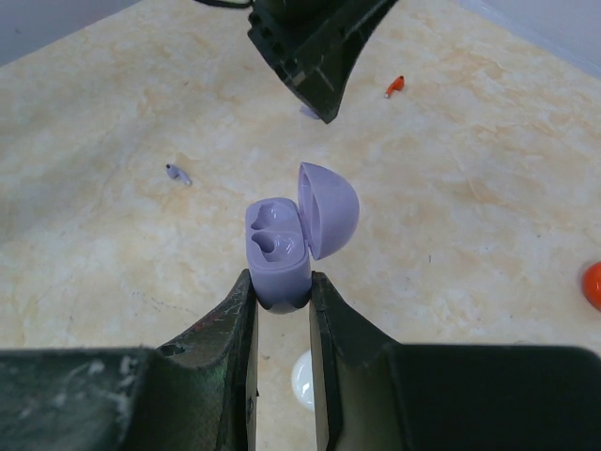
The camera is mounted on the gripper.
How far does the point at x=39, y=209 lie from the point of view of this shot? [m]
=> 0.394
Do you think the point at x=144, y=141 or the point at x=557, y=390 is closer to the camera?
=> point at x=557, y=390
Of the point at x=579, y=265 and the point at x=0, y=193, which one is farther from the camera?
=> point at x=0, y=193
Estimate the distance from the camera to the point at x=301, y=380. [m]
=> 0.286
